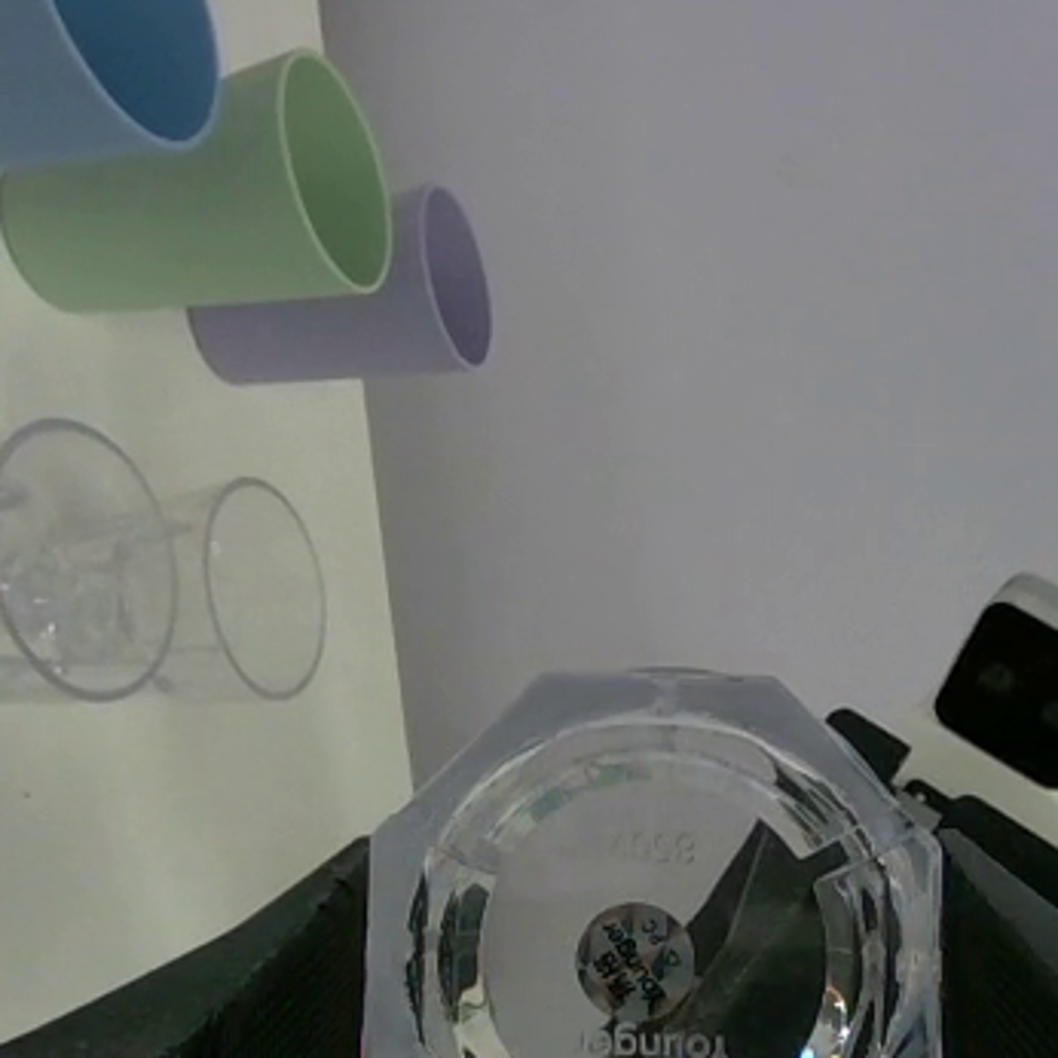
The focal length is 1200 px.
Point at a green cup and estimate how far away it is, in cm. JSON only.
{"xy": [267, 212], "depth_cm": 41.9}
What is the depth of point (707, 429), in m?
0.772
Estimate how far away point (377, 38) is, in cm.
79.6
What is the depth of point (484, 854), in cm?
13.5
